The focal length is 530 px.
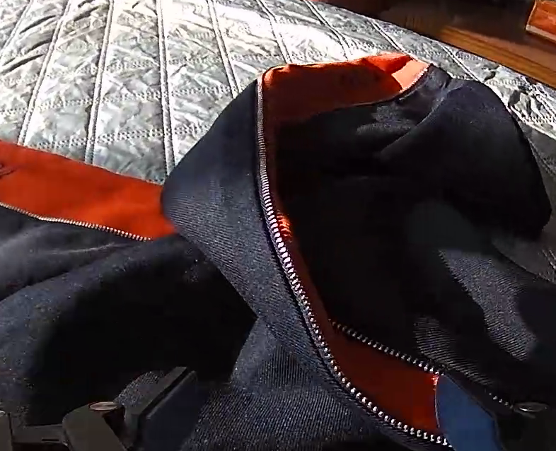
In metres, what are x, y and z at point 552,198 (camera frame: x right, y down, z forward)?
(0.179, -0.020, 0.314)

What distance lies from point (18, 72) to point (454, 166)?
1.155ft

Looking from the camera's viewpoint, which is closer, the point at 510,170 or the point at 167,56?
the point at 510,170

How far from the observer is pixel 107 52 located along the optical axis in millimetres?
420

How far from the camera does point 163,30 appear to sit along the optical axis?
45.7 centimetres

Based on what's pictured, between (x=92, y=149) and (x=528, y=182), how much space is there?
0.265 m

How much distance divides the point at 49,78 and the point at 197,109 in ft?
0.453

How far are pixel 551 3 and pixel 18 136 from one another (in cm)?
94.9

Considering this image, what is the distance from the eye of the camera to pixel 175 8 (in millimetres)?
484

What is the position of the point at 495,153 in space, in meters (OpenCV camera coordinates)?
(0.120, -0.042, 0.274)

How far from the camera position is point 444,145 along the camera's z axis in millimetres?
275

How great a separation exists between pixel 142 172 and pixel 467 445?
0.251 metres

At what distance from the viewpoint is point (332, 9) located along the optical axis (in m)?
0.509

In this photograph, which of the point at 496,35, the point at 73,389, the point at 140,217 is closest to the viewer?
the point at 73,389

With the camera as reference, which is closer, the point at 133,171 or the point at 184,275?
the point at 184,275

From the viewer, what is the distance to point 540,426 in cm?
7.9

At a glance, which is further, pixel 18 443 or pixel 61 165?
pixel 61 165

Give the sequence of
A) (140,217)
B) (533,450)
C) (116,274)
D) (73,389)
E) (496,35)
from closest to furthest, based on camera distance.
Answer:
(533,450) < (73,389) < (116,274) < (140,217) < (496,35)

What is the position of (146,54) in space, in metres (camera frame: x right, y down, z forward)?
(-0.111, -0.144, 0.419)

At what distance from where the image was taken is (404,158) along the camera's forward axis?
27.4cm

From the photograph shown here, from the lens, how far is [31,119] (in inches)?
13.58

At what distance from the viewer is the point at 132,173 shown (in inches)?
11.92

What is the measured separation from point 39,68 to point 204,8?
168 mm
